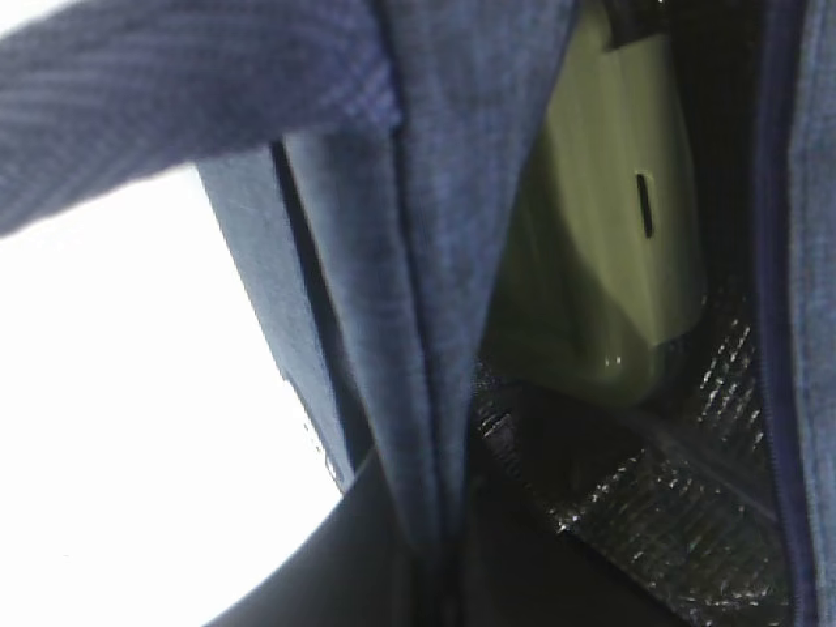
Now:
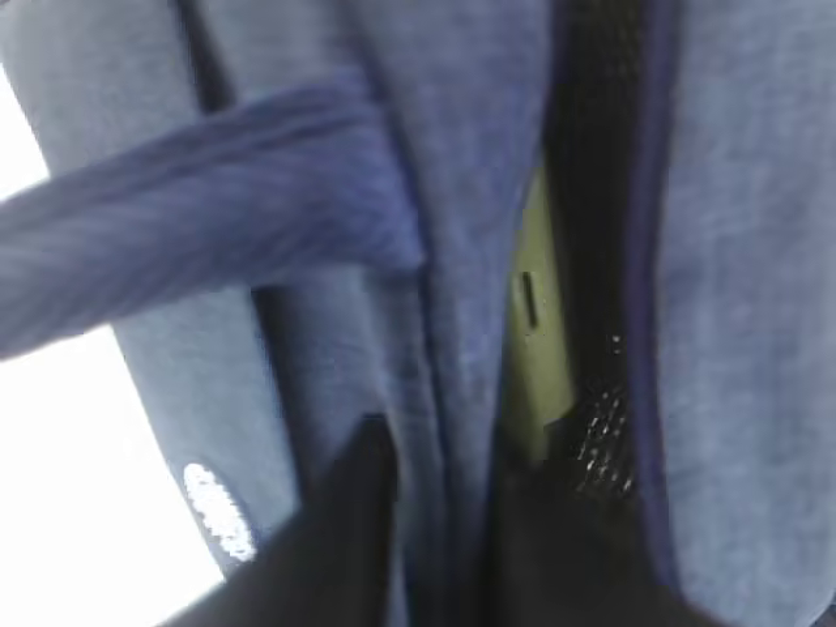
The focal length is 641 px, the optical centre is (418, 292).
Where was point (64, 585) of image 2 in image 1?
[196, 506]
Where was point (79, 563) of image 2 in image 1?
[208, 485]
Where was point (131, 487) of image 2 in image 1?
[251, 416]
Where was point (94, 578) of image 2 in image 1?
[223, 499]
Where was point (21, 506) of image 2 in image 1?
[156, 430]
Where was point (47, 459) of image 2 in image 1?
[176, 387]
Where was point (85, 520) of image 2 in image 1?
[212, 445]
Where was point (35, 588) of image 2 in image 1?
[171, 507]
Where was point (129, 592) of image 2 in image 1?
[254, 514]
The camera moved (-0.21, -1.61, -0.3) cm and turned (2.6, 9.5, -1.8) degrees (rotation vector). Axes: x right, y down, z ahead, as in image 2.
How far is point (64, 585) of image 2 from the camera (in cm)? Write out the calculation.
Match in image 1: (196, 506)
Lens distortion: small
Corrected for the turn = (196, 506) rotated by (-2.6, -9.5, 1.8) degrees = (55, 548)
Shift in y = 548 − 585 = -37 px
Pixels from centre = 548 − 292 = 256 px
Depth = (focal length × move down − pixels from centre × move ahead) / shift = (641 × (-1.61) − 256 × (-0.3)) / (-37) = (-1032.01 − (-76.8)) / (-37) = -955.21 / (-37) = 25.8 cm
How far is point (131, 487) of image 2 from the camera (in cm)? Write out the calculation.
Match in image 1: (251, 416)
Lens distortion: small
Corrected for the turn = (251, 416) rotated by (-2.6, -9.5, 1.8) degrees = (124, 448)
Shift in y = 448 − 487 = -39 px
Pixels from centre = 448 − 292 = 156 px
Depth = (focal length × move down − pixels from centre × move ahead) / shift = (641 × (-1.61) − 156 × (-0.3)) / (-39) = (-1032.01 − (-46.8)) / (-39) = -985.21 / (-39) = 25.3 cm
